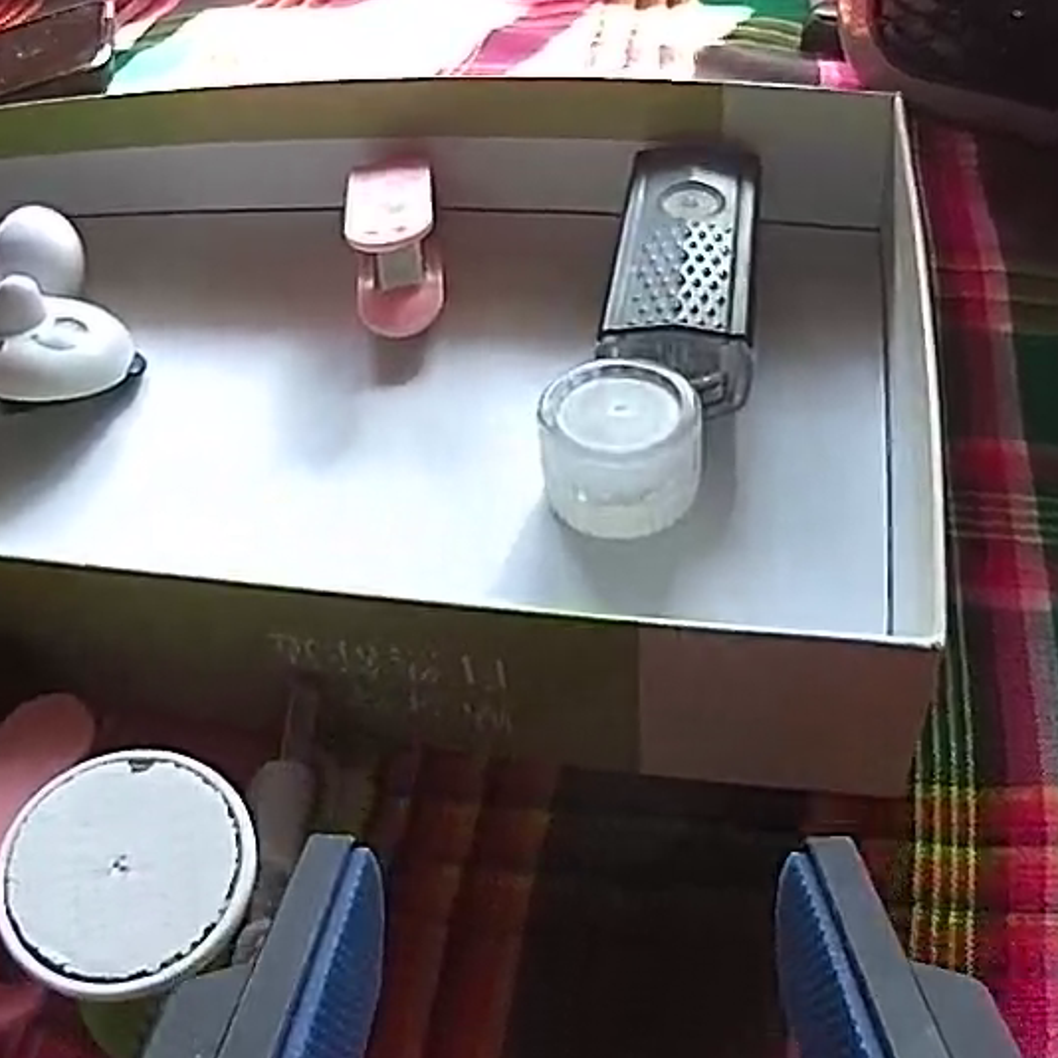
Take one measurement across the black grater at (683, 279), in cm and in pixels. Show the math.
Real size ≈ 2.6 cm
Edge pixels: (610, 277), (751, 282)
Apparent size = √((751 − 610)² + (282 − 277)²) = 141 px
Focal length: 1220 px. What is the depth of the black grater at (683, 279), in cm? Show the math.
Depth = focal length × real size / apparent size = 1220 × 2.6 / 141 = 22.5 cm
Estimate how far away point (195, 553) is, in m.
0.210
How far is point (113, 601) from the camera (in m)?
0.164
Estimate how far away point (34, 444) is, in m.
0.233
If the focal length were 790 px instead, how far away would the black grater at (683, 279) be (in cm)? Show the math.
Depth = focal length × real size / apparent size = 790 × 2.6 / 141 = 14.6 cm
